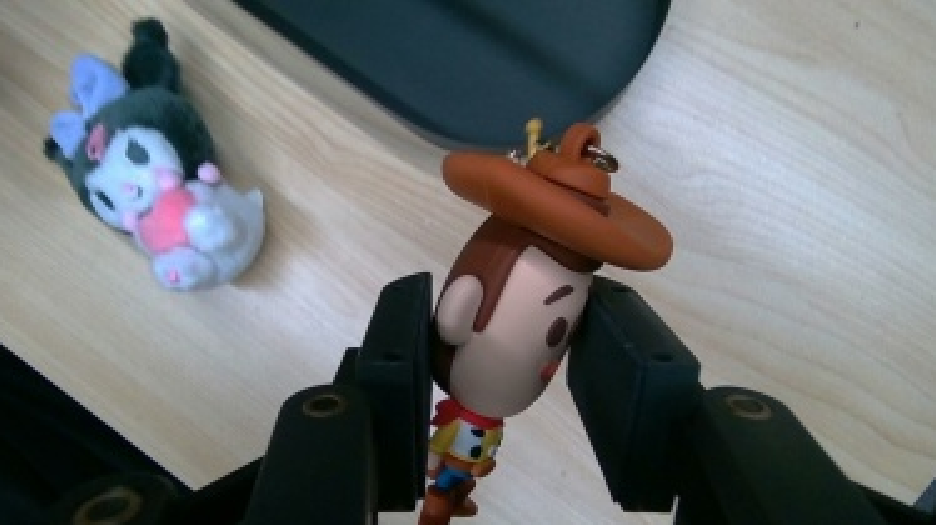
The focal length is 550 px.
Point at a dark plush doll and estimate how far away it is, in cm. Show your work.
Location: (131, 143)
Endpoints: (84, 55), (215, 283)
Size in the image = sqrt((215 - 84)^2 + (283 - 55)^2) = 263 px
Actual size ≈ 11.7 cm
Depth = focal length * actual size / size in the image = 550 * 11.7 / 263 = 24.5 cm
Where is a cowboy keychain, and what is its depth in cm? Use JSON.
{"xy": [561, 228], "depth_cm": 8.3}
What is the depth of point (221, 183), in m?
0.263
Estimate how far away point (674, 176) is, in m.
0.266
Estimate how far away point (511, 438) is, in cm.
28.1
